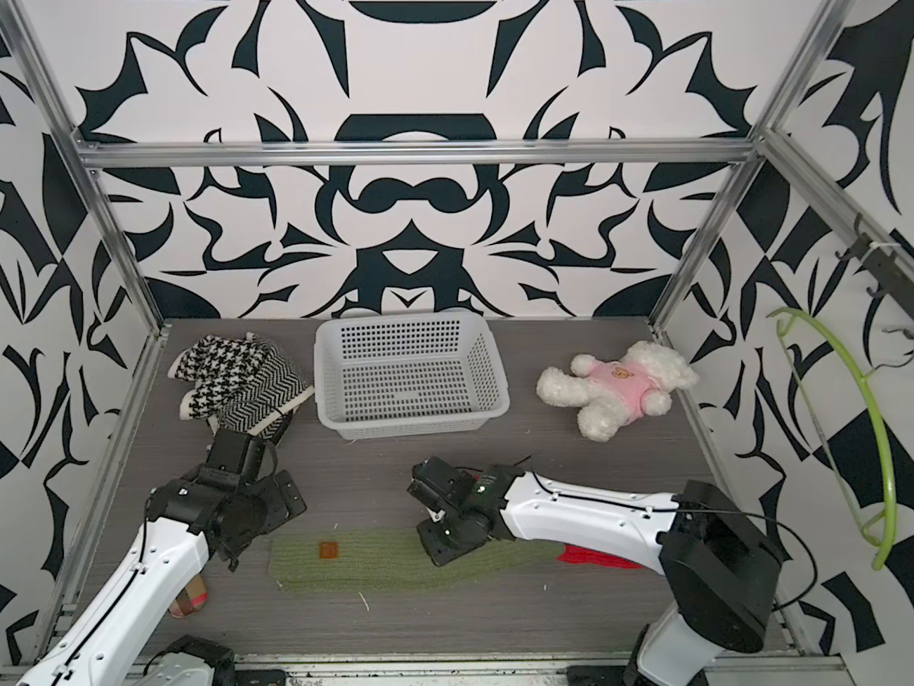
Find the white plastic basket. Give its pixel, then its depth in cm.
(374, 379), 111.3 cm
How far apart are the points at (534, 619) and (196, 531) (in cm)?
55.4
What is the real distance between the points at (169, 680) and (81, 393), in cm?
60.4
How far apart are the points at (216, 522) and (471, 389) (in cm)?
64.8
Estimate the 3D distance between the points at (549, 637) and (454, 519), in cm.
28.4
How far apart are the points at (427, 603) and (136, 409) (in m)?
0.702
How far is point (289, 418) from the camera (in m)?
1.027
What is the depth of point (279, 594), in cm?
84.8
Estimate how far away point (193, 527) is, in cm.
53.5
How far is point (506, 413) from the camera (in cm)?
94.9
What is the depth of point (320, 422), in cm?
93.1
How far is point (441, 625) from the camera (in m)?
0.815
